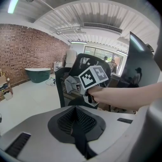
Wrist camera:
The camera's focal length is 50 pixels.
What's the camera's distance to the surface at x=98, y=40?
2.116 meters

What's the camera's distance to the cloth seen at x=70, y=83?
0.305 meters

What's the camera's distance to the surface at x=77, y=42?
2.462 meters

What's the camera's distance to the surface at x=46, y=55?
1.721 meters

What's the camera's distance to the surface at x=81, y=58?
0.247 meters

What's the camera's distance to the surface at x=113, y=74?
0.672 meters

